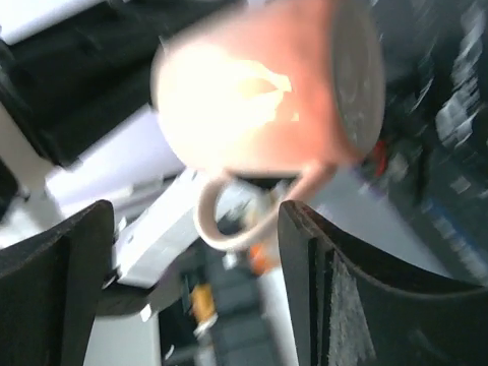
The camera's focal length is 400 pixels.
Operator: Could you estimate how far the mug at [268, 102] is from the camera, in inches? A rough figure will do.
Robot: About 6 in from the camera.
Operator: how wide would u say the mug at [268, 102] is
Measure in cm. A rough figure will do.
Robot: Probably around 10 cm.
